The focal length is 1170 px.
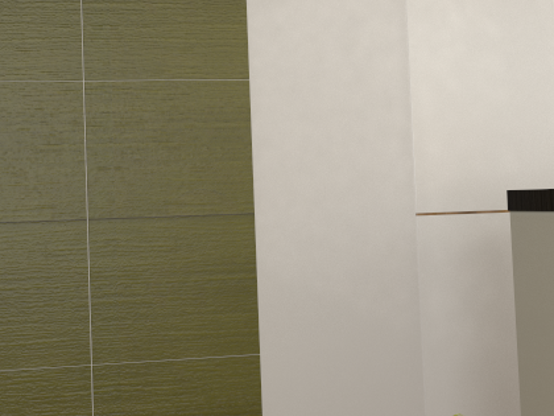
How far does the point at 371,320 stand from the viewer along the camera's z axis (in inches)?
147

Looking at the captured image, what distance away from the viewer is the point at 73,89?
3.43 metres

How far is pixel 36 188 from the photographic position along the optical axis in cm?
339

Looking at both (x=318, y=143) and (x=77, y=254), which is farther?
(x=318, y=143)

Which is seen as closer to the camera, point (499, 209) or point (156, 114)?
point (156, 114)

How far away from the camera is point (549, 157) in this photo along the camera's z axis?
3958mm

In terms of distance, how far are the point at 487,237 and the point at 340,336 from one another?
59cm

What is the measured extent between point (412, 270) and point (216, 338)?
2.20 feet

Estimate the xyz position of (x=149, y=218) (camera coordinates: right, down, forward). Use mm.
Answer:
(-381, 32, 3502)

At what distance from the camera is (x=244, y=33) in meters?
3.60

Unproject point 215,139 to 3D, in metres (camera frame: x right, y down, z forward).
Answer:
(-0.19, -0.21, 3.57)

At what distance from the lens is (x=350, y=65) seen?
372 cm

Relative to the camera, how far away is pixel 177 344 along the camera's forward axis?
3532 millimetres

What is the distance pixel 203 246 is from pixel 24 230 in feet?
1.79

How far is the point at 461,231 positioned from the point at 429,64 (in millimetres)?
545

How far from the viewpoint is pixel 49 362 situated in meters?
3.40

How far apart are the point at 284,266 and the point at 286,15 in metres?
0.78

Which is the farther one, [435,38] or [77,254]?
[435,38]

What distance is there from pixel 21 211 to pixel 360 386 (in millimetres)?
1185

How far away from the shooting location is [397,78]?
3.78 meters

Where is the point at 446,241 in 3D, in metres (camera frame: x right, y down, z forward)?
(0.53, 0.10, 3.83)
